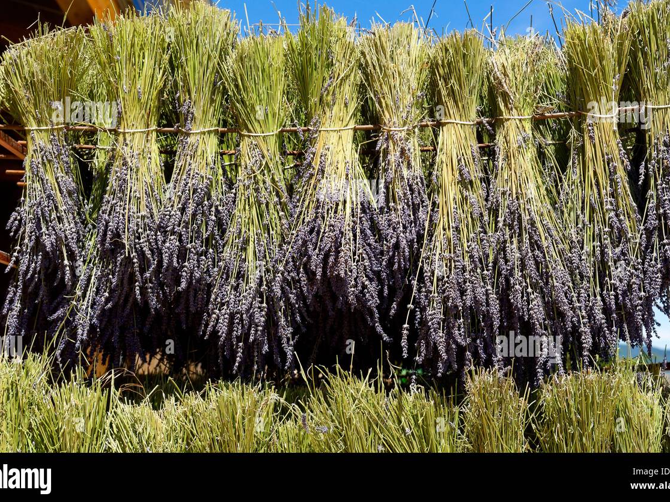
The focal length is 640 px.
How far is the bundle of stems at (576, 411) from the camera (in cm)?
183.2
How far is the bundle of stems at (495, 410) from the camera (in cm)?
185.1
